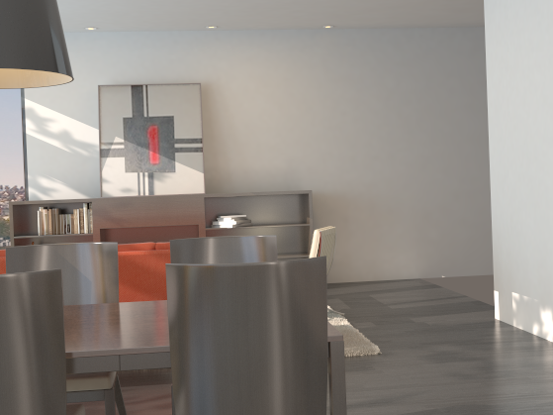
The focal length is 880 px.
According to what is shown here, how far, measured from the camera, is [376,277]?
10933 mm

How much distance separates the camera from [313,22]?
10.4 m

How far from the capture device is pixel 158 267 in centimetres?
587

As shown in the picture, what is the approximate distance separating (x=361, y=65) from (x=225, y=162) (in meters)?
2.09

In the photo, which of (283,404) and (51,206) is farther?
(51,206)

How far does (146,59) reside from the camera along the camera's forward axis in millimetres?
10631

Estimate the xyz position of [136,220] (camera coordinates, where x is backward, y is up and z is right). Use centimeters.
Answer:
(-998, -14, -158)

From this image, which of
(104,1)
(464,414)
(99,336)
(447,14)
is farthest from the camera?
(447,14)

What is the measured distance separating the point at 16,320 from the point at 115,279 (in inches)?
56.3

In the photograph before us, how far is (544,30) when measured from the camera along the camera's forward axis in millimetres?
6189

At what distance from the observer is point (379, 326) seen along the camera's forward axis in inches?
289

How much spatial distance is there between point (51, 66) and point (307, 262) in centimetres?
120

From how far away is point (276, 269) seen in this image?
247 centimetres

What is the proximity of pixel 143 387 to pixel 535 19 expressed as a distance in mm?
3786

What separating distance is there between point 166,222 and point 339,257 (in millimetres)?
2256

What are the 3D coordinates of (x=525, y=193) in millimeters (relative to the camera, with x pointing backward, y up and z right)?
(-6674, 107, 1918)

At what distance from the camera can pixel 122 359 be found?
8.77 ft

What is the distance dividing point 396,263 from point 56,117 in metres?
4.50

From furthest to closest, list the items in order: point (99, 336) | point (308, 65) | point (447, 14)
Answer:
point (308, 65) > point (447, 14) > point (99, 336)

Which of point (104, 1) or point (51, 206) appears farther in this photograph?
point (51, 206)

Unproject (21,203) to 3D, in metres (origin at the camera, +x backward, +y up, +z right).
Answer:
(-9.85, 0.04, -2.82)

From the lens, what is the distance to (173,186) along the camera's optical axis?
10.3 meters

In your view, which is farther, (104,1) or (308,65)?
(308,65)
